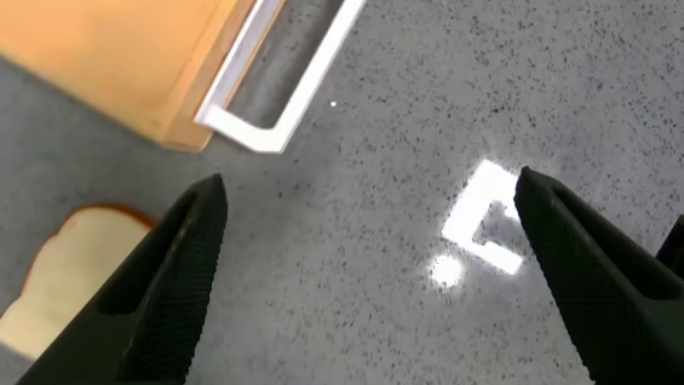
camera range to the spot at pixel [120, 217]: 283 millimeters
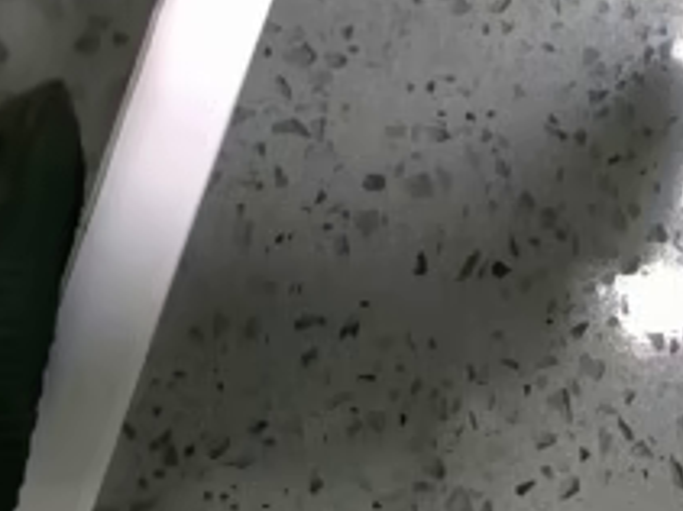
camera range to the spot at pixel [642, 160]: 155 millimeters
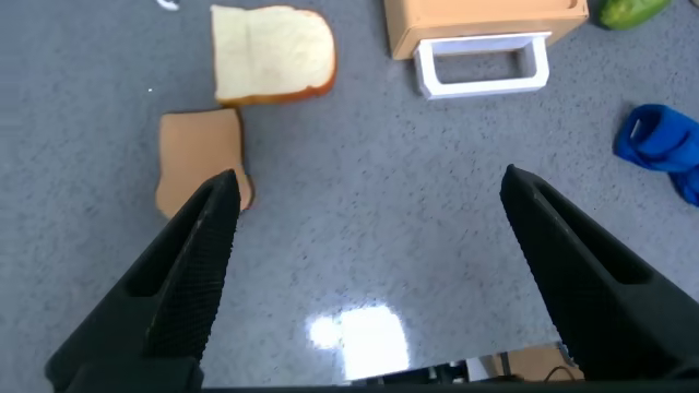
camera range to the spot at pixel [663, 20]: 462 millimeters
